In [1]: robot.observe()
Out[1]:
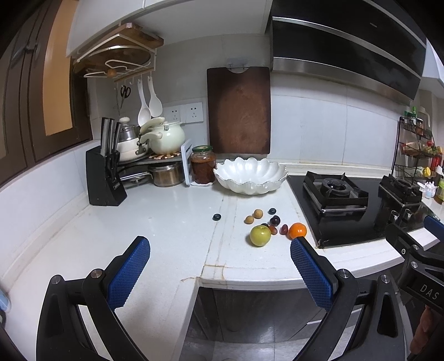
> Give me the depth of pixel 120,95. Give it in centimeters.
60.6 cm
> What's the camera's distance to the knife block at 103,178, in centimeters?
50.6 cm
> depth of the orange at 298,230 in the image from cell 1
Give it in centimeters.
36.0 cm
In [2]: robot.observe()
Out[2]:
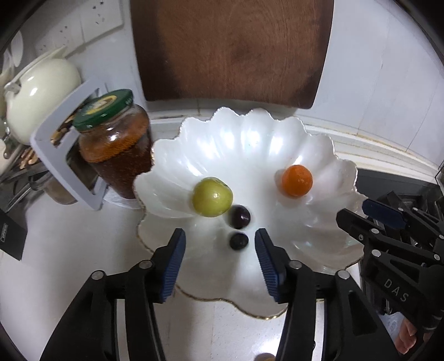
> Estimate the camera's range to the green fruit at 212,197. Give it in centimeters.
18.3 cm
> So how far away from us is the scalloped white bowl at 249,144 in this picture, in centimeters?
27.3 cm
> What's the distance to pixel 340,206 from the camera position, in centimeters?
18.9 cm
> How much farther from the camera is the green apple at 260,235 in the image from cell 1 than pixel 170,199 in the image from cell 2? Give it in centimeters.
14.7 cm
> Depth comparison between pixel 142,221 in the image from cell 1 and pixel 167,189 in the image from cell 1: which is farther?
Pixel 167,189 in the image from cell 1
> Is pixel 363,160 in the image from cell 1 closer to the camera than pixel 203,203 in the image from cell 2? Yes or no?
No
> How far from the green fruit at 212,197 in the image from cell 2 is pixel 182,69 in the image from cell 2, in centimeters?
18.0 cm
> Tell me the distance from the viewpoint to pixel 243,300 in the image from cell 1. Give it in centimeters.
32.6 cm
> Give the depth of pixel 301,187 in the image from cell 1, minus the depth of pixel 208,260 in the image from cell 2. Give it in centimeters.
43.3 cm
